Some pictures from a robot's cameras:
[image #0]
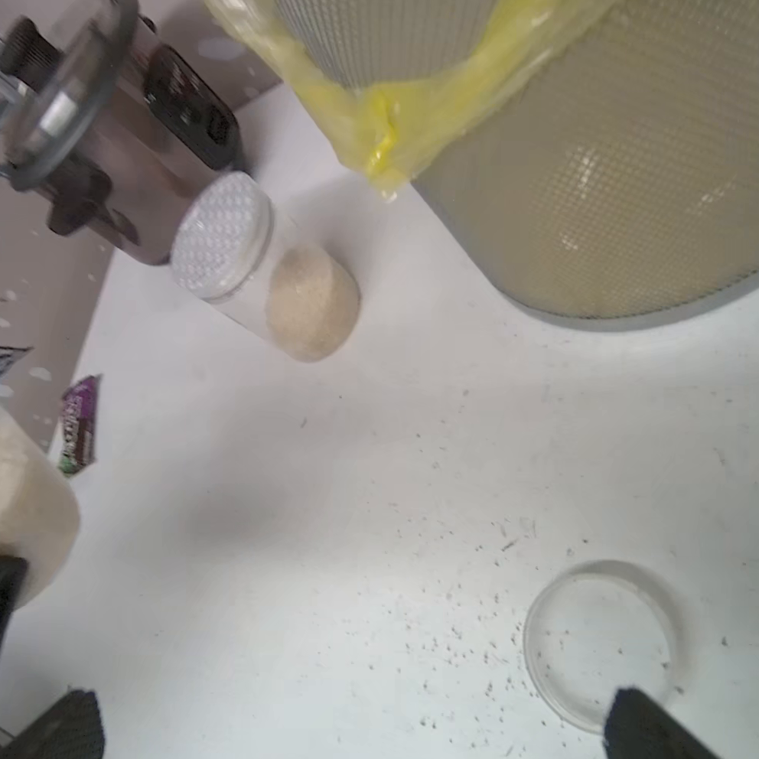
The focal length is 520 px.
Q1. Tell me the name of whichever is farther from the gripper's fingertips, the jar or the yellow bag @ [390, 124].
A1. The jar.

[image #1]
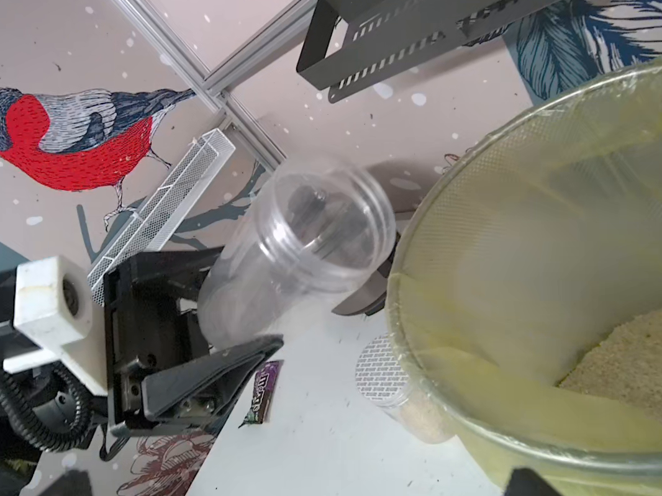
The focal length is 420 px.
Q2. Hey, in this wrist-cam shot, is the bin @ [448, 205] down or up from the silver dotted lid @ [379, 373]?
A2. Up.

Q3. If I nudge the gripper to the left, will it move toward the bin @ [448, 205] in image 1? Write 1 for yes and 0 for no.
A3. 0

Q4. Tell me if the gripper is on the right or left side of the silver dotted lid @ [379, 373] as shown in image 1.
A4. Left.

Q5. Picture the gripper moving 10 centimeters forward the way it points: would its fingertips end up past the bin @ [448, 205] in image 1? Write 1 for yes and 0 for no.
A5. 0

